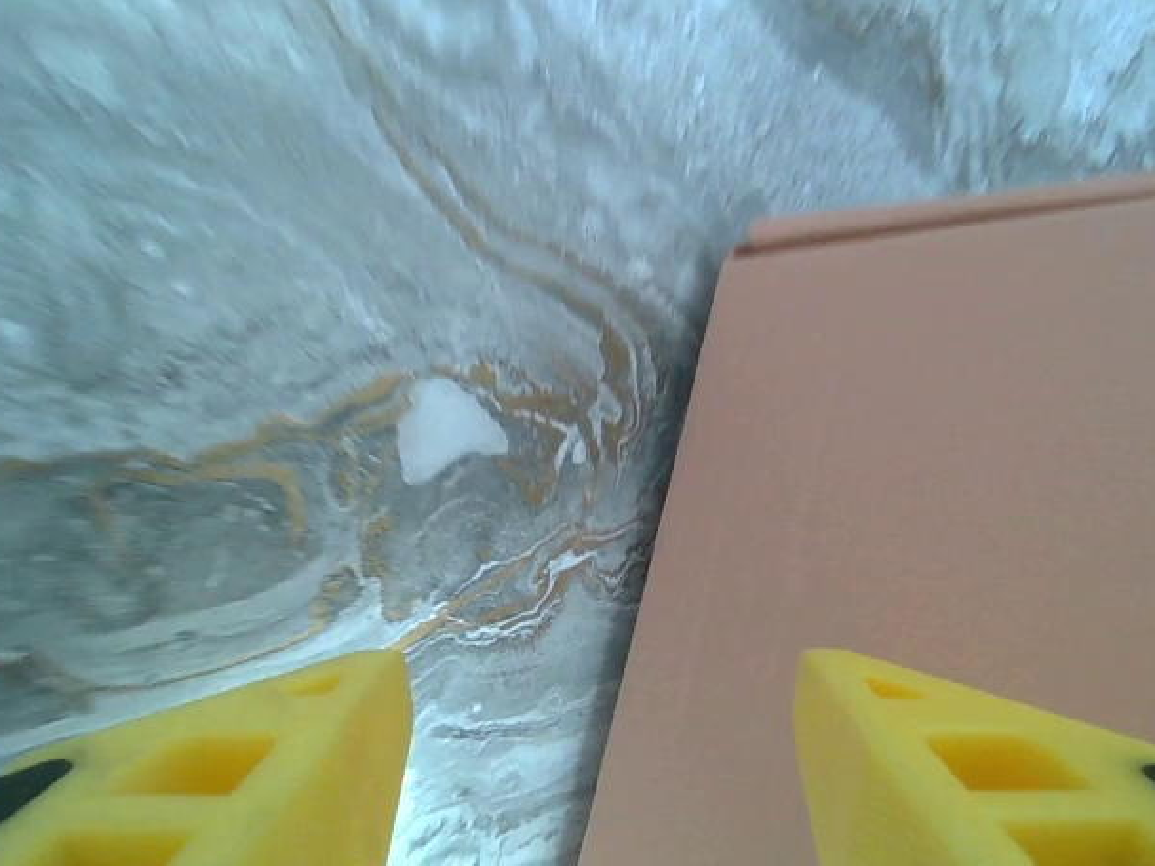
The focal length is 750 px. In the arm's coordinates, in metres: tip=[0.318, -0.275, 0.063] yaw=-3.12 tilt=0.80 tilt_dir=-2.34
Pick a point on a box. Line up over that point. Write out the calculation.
Box: pixel (931, 476)
Where the gripper would land: (437, 624)
Offset right in the image: about 0.061 m
Offset up in the image: about 0.027 m
Image right, in the arm's axes = (cos(yaw), sin(yaw)) = (cos(-3.12), sin(-3.12)) = (-1.000, -0.022)
Image up, in the arm's axes = (-sin(yaw), cos(yaw)) = (0.022, -1.000)
Move = offset right * image right + offset up * image up = 0.061 * (-1.000, -0.022) + 0.027 * (0.022, -1.000) = (-0.060, -0.028) m
Goal = tip + move = (0.318, -0.275) + (-0.060, -0.028) = (0.258, -0.303) m
Length of the move = sqrt((-0.060)^2 + (-0.028)^2) = 0.066 m
Lined up before the move (within 0.02 m)? 0.066 >= 0.02, so no
